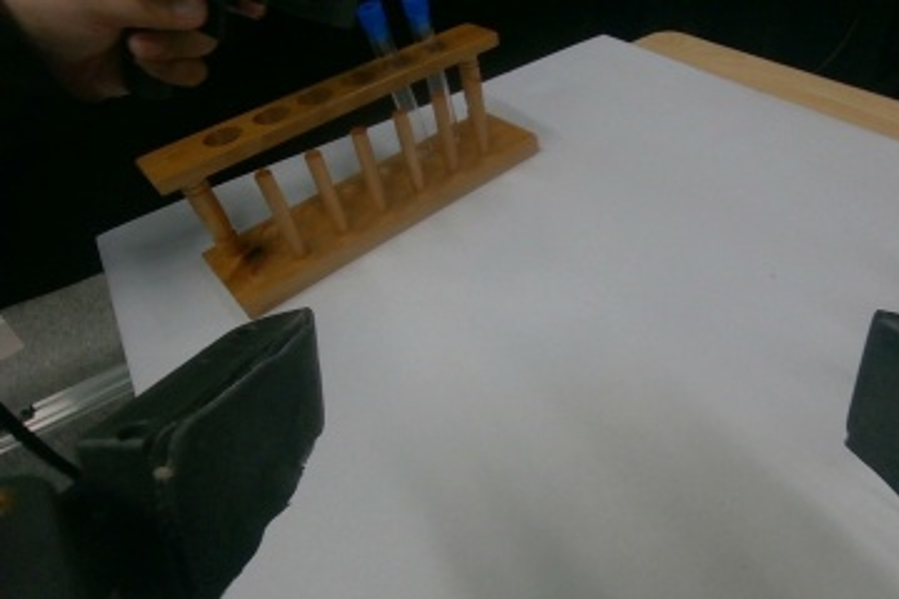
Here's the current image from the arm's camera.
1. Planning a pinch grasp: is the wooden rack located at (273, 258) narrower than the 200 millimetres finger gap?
Yes
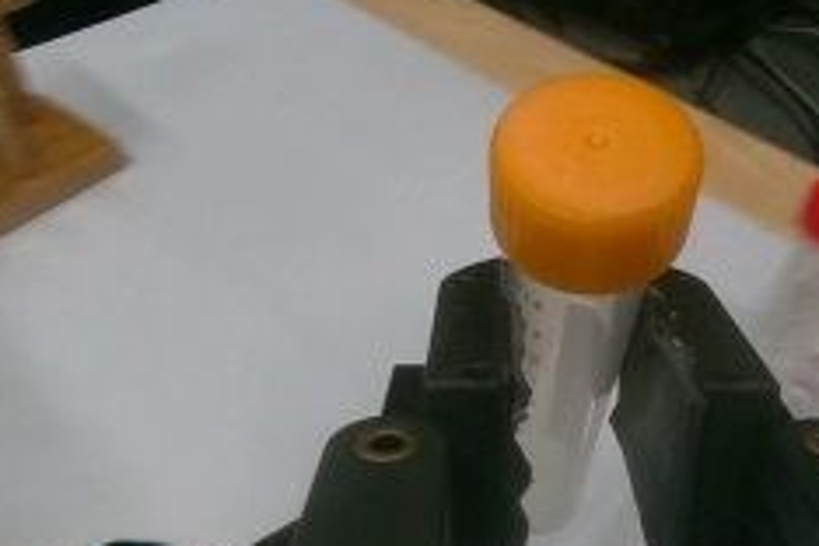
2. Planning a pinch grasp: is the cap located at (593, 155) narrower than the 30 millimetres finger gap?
Yes
